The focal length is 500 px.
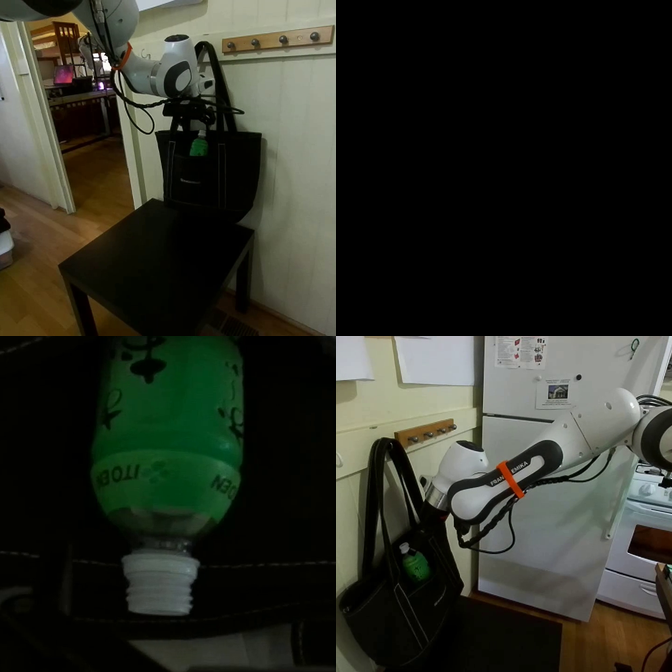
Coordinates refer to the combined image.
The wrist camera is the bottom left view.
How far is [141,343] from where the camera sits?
0.640 feet

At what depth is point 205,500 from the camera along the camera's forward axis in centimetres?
18.4

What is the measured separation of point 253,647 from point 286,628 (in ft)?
0.068

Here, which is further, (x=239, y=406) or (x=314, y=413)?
(x=314, y=413)

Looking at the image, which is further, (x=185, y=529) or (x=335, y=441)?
(x=335, y=441)

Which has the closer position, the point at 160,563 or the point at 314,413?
the point at 160,563

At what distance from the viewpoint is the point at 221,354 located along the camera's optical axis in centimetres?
19.8

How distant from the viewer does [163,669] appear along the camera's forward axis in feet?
0.291

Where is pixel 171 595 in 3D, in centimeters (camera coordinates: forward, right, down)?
(19.1, 0.1, 3.5)

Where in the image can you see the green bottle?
(173, 413)

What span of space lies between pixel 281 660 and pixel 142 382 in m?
0.168

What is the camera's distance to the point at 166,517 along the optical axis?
7.19 inches

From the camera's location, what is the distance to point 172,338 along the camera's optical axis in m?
0.193

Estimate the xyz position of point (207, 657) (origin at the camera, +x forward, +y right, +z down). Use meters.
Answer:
(0.266, 0.020, 0.081)

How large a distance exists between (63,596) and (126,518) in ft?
0.207

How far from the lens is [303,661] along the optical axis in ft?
0.856

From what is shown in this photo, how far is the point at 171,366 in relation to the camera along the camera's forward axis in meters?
0.189

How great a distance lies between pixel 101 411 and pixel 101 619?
0.098 meters
